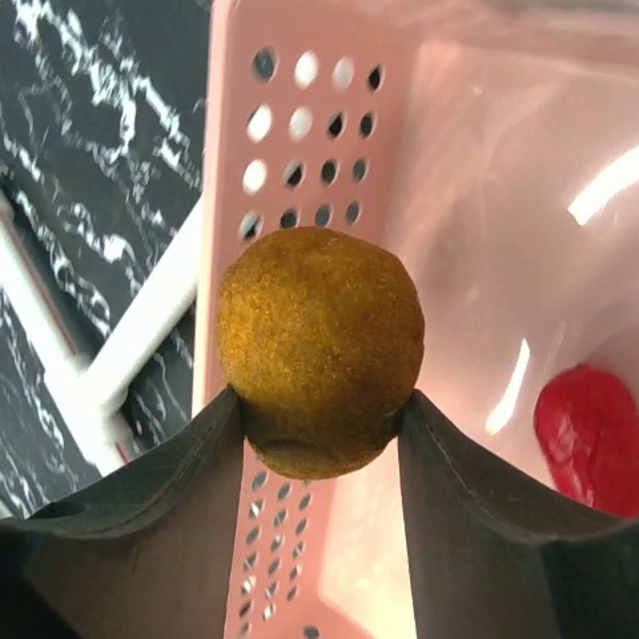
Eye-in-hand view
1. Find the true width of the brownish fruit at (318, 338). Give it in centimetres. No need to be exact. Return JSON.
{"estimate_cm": 5}
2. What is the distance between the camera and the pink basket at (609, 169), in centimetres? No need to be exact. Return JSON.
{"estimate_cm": 16}
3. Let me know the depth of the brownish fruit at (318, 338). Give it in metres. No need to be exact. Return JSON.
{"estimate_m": 0.12}
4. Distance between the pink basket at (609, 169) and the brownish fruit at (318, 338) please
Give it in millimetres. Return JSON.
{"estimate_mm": 105}
